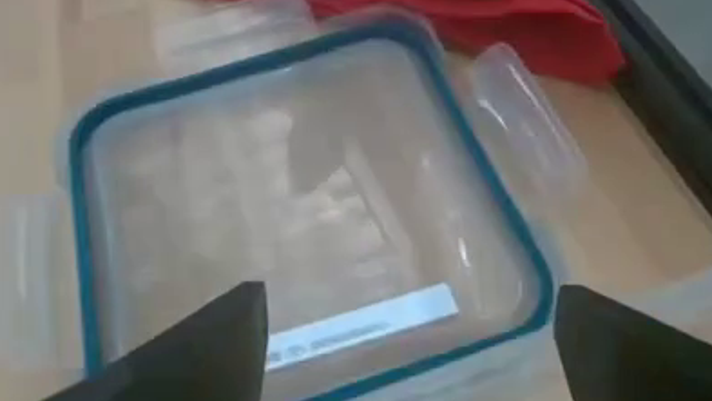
Between pixel (671, 342) and pixel (683, 124), which is at greater depth? pixel (683, 124)
Judging by depth only, is pixel (397, 191) nearer to the viewer than pixel (325, 24)? yes
What's nearer the camera in this picture, pixel (375, 285) or pixel (453, 86)? pixel (375, 285)
Tell me how far into the scene pixel (100, 11) sits, measured from the camera. Round it. 32 cm
Please compute the straight-line distance between pixel (375, 285) and pixel (453, 86). Round it. 10 cm
